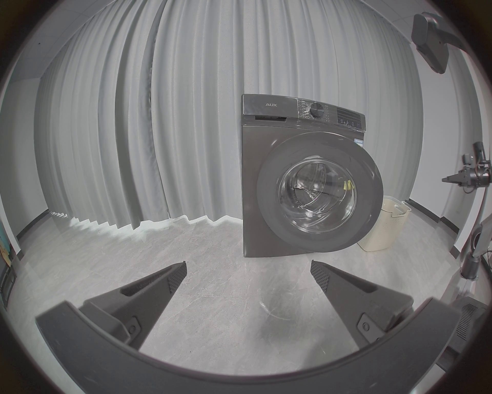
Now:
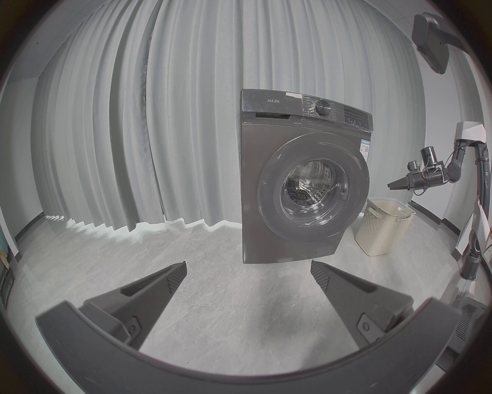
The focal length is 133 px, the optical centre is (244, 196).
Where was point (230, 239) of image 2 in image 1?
[231, 235]
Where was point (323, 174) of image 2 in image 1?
[320, 173]
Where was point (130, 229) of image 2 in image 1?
[134, 227]
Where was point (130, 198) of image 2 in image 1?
[135, 196]
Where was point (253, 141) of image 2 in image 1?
[253, 141]
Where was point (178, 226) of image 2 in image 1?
[181, 223]
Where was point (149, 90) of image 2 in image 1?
[153, 92]
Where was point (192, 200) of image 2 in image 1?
[195, 198]
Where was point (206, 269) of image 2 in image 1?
[209, 262]
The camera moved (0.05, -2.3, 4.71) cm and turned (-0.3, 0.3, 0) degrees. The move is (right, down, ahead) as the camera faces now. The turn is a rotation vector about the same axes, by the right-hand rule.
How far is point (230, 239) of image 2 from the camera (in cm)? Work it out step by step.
Match in image 1: (231, 235)
Lens distortion: small
Corrected for the turn = (231, 235) rotated by (0.3, -0.3, 0) degrees = (230, 234)
Shift in y = 234 - 239 = -5 px, too small to triangulate
Depth: about 94.2 cm
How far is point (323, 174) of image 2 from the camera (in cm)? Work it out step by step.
Match in image 1: (320, 173)
Lens distortion: too large to triangulate
Depth: about 56.9 cm
